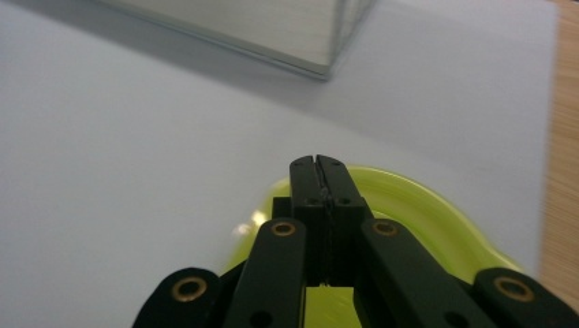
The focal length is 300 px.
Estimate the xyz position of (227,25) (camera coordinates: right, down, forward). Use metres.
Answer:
(-0.057, -0.127, 0.272)

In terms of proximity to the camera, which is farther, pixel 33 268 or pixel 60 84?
pixel 60 84

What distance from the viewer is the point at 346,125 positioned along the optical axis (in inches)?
9.05

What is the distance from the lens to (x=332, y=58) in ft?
0.819

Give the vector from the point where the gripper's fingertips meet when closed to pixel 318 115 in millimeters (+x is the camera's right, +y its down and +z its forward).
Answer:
(15, -45, 123)

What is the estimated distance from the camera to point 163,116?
0.772ft

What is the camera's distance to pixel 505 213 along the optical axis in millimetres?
192

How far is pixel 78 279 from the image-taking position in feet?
0.561

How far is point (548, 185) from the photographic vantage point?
0.211 m

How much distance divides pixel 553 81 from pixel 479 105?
8.2 centimetres

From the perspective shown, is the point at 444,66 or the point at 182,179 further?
the point at 444,66

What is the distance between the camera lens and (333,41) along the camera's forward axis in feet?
0.858

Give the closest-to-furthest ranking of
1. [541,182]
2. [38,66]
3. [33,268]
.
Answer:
1. [33,268]
2. [541,182]
3. [38,66]

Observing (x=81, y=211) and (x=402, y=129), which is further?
(x=402, y=129)

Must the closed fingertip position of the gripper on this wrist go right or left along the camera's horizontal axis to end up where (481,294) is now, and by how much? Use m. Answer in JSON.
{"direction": "right", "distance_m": 0.027}

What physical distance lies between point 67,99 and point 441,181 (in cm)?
30.1

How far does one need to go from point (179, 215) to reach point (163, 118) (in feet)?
0.283

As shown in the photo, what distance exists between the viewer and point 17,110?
0.239m

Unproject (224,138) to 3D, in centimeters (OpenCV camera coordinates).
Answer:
(-4.8, -1.9, 22.3)

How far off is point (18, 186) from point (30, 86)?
4.03 inches

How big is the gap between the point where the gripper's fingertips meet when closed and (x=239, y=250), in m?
0.090

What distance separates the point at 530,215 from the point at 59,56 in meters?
0.402

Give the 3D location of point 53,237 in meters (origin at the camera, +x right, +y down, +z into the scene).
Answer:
(-0.147, 0.046, 0.184)

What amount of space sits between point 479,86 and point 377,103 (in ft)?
0.306

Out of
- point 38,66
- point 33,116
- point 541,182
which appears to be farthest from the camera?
point 38,66

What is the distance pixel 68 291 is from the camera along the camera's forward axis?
168 millimetres

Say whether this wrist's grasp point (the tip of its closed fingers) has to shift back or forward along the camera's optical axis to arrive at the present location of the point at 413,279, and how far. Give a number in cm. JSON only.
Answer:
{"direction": "back", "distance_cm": 5.9}
